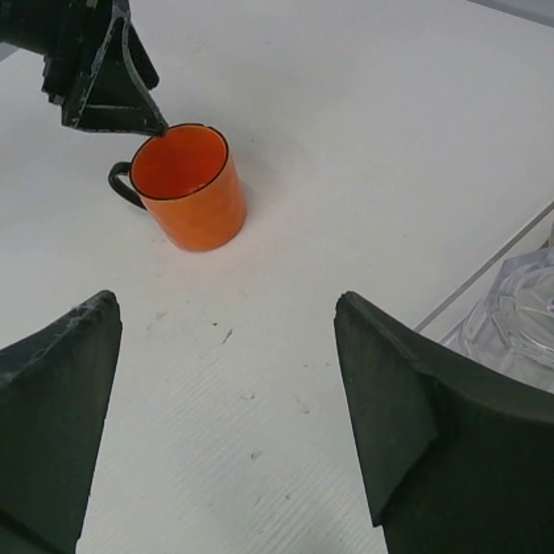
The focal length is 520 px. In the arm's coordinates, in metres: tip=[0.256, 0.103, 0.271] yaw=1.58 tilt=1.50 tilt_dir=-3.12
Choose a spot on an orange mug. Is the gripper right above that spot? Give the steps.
Orange mug: pixel (182, 174)
Going straight down, the gripper lands at: (323, 475)
Error right in the picture ≈ -0.099 m
Error up in the picture ≈ 0.255 m
Picture right, in the arm's axes = (cos(yaw), sin(yaw)) = (cos(1.58), sin(1.58)) = (-0.009, 1.000)
Picture up, in the arm's axes = (-sin(yaw), cos(yaw)) = (-1.000, -0.009)
Move = error right × picture right + error up × picture up = -0.099 × (-0.009, 1.000) + 0.255 × (-1.000, -0.009) = (-0.254, -0.101) m
Target = tip + move = (0.256, 0.103) + (-0.254, -0.101) = (0.002, 0.002) m
Distance to move = √((-0.254)² + (-0.101)²) = 0.273 m
Lined up (within 0.02 m)? 0.273 ≥ 0.02, so no
